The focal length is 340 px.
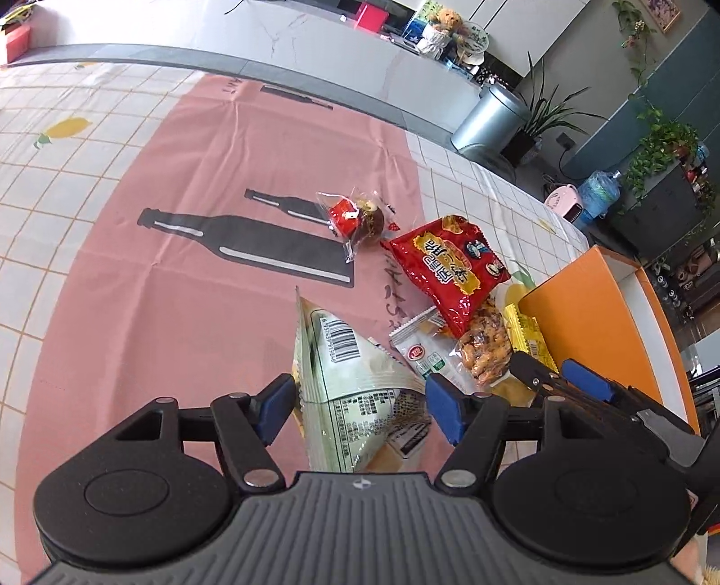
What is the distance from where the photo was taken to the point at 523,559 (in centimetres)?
3.9

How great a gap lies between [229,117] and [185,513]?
359 millimetres

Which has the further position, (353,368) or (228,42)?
(228,42)

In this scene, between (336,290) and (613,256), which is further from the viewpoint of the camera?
(613,256)

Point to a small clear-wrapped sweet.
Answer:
[358, 216]

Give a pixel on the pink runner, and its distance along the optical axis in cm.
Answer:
[180, 315], 18.7 cm

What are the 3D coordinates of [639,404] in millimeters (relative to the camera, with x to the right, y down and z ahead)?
(194, 72, 164)

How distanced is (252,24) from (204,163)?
136.7 cm

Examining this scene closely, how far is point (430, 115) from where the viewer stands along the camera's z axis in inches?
59.26

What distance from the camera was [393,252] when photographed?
0.825ft

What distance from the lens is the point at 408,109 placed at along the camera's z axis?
1.476 metres

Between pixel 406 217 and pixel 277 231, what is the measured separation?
0.458ft

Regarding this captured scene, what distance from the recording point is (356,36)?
1.134 m

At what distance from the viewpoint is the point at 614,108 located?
1498 millimetres

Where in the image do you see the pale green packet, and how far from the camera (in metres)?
[356, 387], 0.125 metres

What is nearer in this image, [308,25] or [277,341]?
[277,341]

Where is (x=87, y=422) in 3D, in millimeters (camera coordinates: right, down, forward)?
(-150, 67, 130)

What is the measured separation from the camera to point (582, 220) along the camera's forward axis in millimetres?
1977

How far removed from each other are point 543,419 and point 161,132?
354 millimetres

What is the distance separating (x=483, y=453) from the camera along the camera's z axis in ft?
0.221
